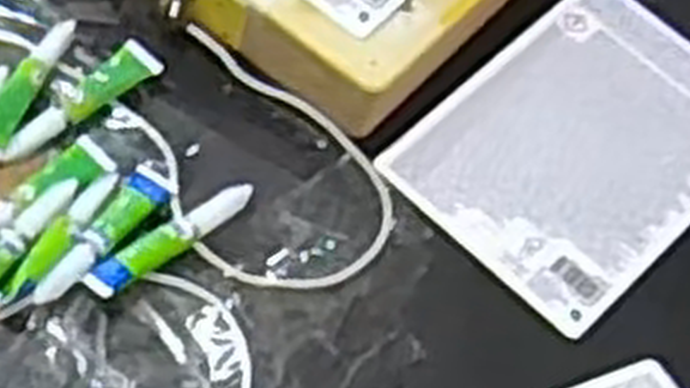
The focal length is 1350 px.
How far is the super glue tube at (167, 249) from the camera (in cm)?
56.4
